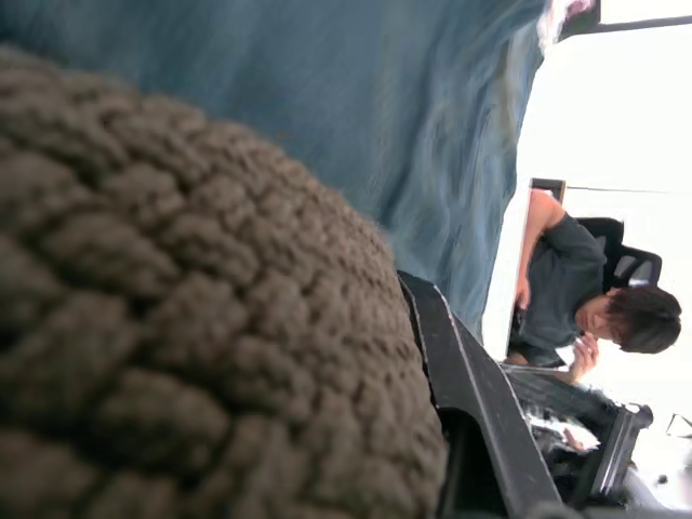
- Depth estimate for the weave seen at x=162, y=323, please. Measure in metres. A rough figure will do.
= 0.05
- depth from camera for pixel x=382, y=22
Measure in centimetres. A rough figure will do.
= 15
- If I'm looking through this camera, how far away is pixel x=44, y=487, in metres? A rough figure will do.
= 0.04
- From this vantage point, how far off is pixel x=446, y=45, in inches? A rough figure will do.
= 8
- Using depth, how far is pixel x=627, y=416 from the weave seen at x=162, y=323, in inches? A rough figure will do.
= 7
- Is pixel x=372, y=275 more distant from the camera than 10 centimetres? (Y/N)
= N
